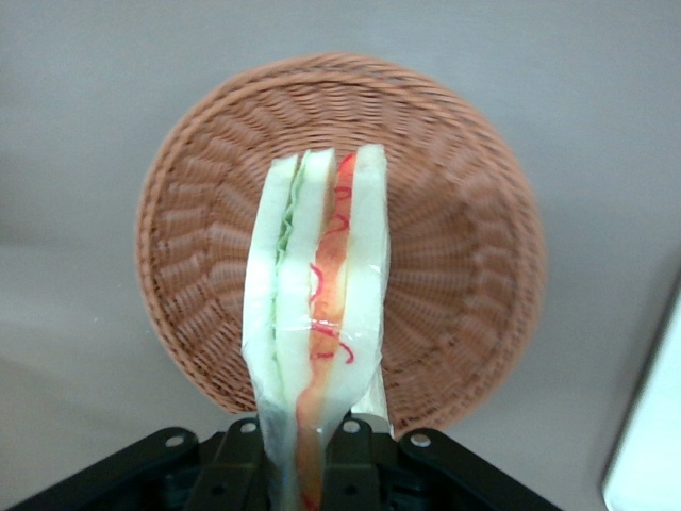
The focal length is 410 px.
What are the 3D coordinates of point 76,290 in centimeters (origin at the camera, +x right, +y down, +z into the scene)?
(-25.5, 2.8, 39.1)

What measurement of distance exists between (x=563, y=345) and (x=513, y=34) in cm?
24.3

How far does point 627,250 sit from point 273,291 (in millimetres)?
300

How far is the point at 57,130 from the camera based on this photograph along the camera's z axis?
34.9cm

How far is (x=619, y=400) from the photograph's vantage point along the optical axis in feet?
1.14

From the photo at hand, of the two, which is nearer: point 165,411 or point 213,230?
point 213,230

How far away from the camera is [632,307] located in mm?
325

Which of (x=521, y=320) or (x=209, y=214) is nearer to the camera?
(x=521, y=320)

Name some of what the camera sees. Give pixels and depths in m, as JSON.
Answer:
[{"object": "tray", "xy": [652, 447], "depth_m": 0.353}, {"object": "sandwich", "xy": [320, 318], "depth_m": 0.129}]

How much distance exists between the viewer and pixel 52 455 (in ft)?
1.49

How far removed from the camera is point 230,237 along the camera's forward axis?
34.5cm

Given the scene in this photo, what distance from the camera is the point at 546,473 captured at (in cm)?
37.7

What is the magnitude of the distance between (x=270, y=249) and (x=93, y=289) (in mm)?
327

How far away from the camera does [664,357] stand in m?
0.33

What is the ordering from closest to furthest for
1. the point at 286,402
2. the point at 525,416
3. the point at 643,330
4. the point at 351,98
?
the point at 286,402, the point at 351,98, the point at 643,330, the point at 525,416

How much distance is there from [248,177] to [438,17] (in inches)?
7.11

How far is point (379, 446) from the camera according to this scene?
0.370ft

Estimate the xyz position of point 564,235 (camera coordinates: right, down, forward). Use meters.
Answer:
(0.170, -0.019, 0.317)
